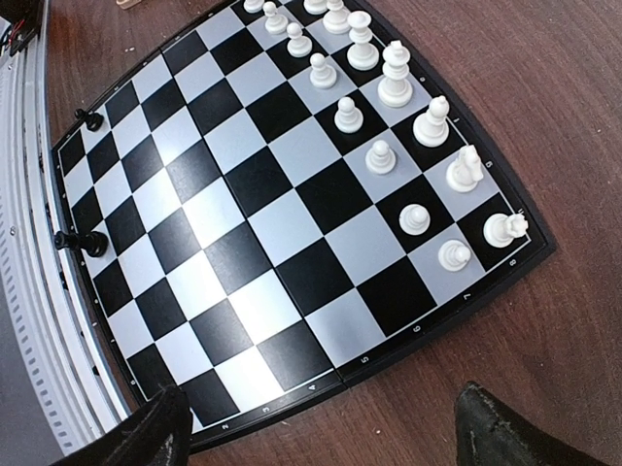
### To center the gripper on the board at (259, 282), go left or right?
left

### Give the along-axis distance from the fingertip plane to the board at (259, 282). (in cm) Number only.
8.9

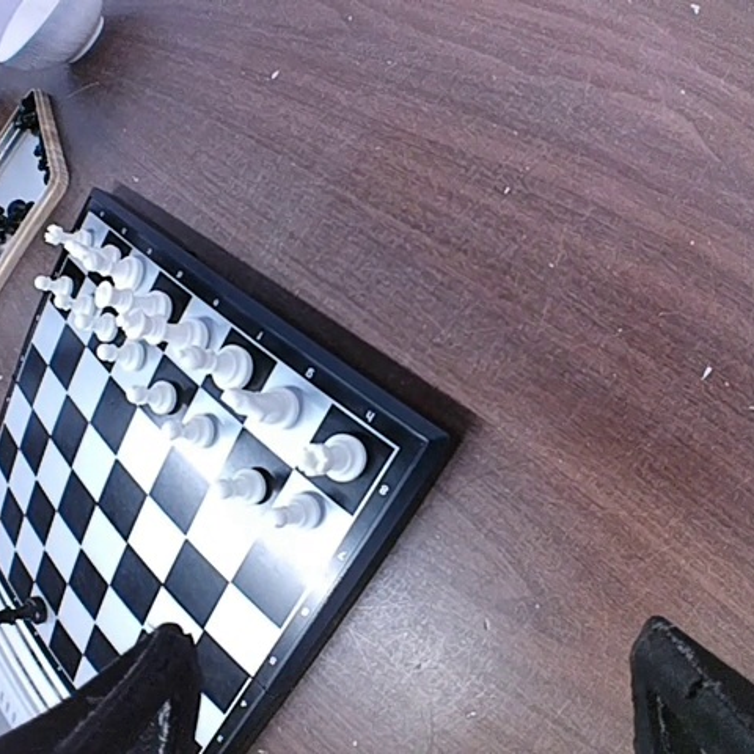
### To center the gripper on the board at (101, 519), go left or right?
left

### Give the along-axis distance from the fingertip plane to the board at (101, 519). (in cm) Number only.
13.4

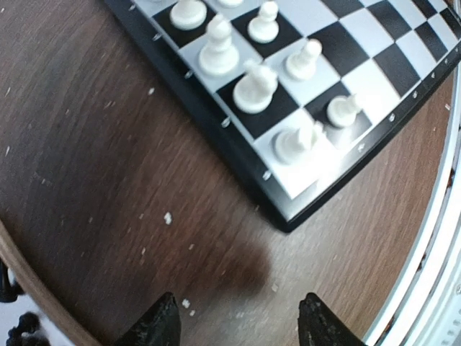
### To center the gripper on the board at (391, 50), go left or right?
right

### Give the along-axis distance from the fingertip plane to the board at (391, 50). (in cm) Number only.
8.5

